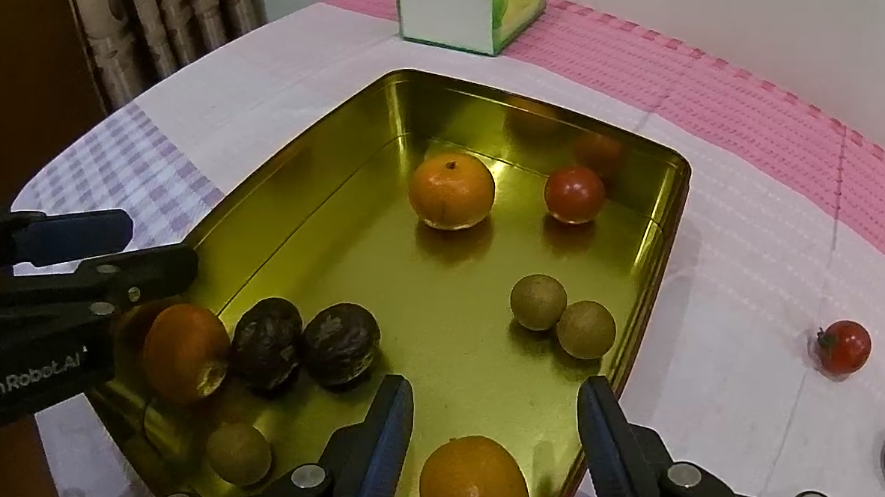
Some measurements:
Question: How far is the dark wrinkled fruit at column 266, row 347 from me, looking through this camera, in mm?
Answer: Around 158 mm.

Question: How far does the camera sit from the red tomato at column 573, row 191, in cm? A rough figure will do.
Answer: Around 22 cm.

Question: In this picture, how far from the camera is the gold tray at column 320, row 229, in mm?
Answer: Around 229 mm.

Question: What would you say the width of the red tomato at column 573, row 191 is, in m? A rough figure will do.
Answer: Around 0.03 m.

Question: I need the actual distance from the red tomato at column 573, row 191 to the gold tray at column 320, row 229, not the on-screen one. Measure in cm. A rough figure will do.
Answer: Around 13 cm.

